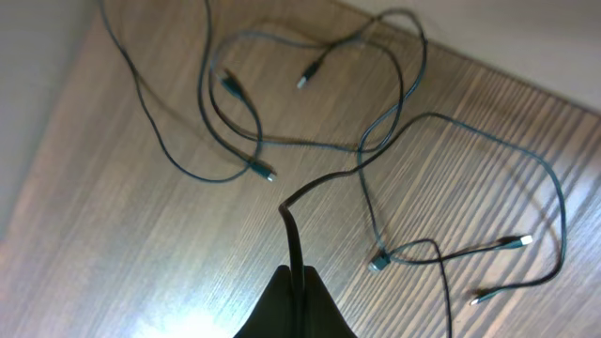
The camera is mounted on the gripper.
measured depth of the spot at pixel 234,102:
387 mm
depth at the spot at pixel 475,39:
275 mm
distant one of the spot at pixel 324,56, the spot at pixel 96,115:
The spot at pixel 96,115
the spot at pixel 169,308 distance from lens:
416 mm
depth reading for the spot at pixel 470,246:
317 mm
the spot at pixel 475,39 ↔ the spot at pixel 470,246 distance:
205 mm
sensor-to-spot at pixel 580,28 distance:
200 mm
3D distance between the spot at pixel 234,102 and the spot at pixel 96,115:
225 mm
